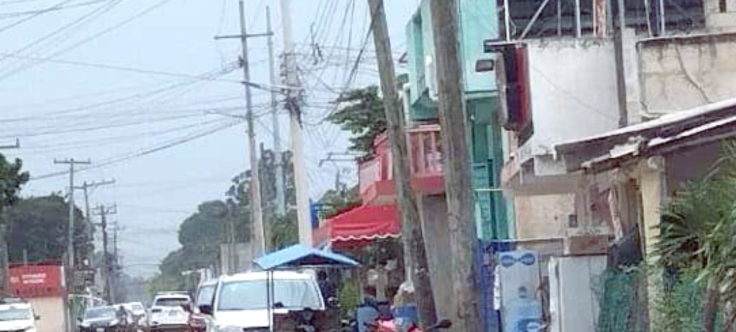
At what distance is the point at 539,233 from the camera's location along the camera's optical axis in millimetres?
37710

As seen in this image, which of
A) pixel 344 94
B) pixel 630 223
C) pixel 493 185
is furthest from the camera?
pixel 344 94

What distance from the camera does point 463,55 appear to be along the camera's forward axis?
130ft

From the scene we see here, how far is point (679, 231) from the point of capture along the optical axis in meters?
14.5

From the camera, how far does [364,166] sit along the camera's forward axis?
1969 inches

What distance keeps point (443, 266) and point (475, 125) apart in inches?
146

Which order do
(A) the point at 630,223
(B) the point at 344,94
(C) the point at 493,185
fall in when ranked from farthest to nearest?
(B) the point at 344,94 > (C) the point at 493,185 > (A) the point at 630,223

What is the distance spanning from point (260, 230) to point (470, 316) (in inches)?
2083

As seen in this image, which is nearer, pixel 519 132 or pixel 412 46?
pixel 519 132

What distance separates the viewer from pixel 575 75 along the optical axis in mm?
30711

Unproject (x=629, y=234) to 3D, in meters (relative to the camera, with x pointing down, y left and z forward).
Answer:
(0.82, -3.13, 23.26)

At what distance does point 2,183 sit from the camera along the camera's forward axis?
60.5m

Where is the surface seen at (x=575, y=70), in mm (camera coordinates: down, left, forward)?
(-1517, -3279, 30695)

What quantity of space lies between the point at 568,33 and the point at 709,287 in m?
28.7

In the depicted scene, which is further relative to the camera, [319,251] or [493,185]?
[493,185]

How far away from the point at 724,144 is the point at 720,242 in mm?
3468

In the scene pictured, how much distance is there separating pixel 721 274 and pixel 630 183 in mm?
12181

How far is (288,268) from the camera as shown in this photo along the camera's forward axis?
32674 millimetres

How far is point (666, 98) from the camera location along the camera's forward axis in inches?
1154

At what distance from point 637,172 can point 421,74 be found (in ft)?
70.3

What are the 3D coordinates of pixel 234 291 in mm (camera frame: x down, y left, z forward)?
(2185, 2327, 33593)

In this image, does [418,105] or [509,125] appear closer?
[509,125]

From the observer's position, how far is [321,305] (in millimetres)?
33282
